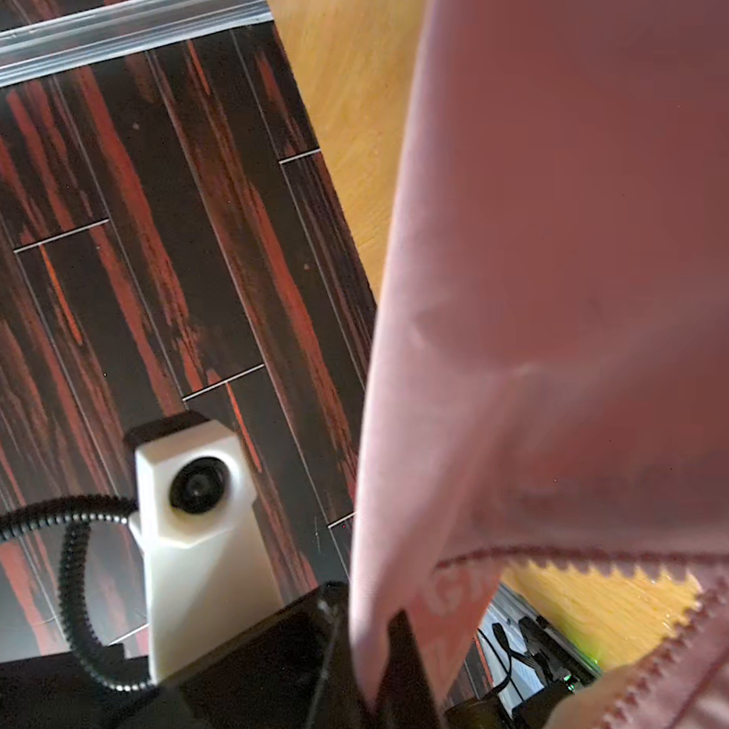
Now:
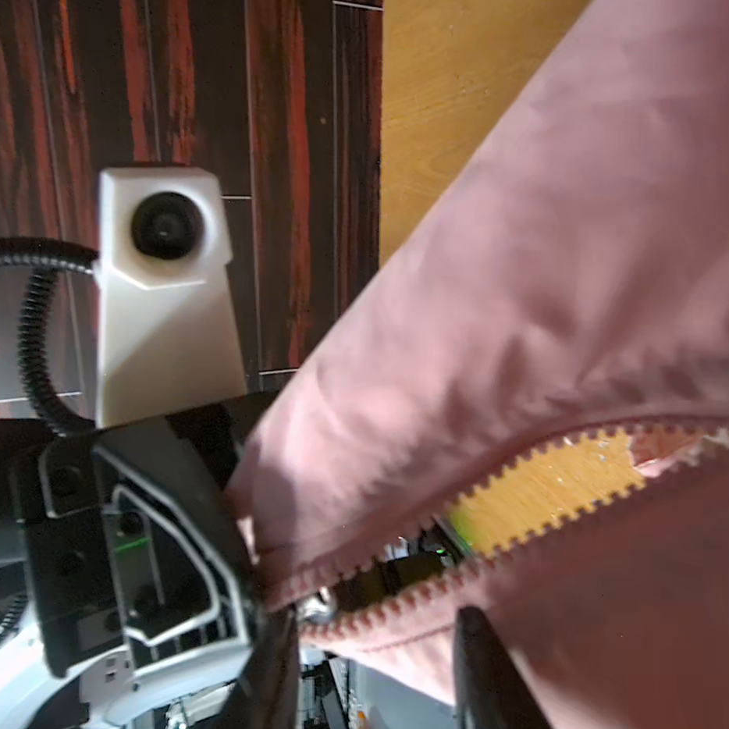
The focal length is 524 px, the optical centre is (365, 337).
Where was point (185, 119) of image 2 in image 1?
[182, 322]
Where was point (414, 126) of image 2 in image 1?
[382, 245]
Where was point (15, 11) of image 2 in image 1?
[15, 299]
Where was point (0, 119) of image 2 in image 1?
[26, 393]
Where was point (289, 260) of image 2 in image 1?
[319, 406]
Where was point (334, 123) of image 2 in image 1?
[317, 264]
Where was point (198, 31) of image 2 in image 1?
[170, 243]
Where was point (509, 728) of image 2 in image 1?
on the gripper
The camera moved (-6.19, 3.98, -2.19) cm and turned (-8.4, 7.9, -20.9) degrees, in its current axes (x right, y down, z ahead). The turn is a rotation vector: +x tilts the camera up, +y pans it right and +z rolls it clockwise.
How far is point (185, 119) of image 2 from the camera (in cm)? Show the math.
Match in image 1: (182, 322)
Lens distortion: small, but non-square pixels can throw off triangulation
Estimated depth ≈ 63.8 cm
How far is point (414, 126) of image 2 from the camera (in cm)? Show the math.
Match in image 1: (382, 245)
Lens distortion: small, but non-square pixels can throw off triangulation
Estimated depth ≈ 56.2 cm
